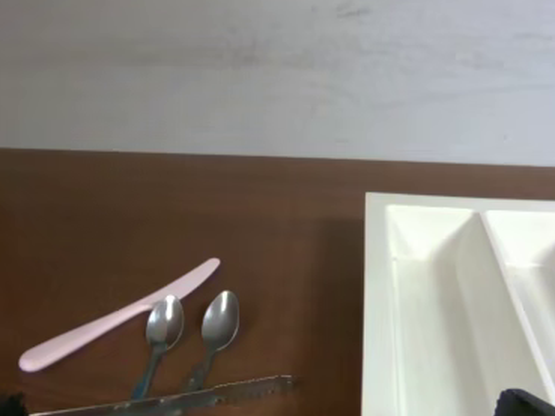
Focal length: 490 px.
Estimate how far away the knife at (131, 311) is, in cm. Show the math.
Real size ≈ 16.5 cm
Edge pixels: (20, 367), (215, 269)
Size in pixels = √((215 − 20)² + (367 − 269)²) = 218 px
Distance from the camera = focal length × real size / size in pixels = 490 × 16.5 / 218 = 37.1 cm
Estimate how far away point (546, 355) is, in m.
0.331
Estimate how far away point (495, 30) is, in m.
0.506
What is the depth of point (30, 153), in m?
0.676
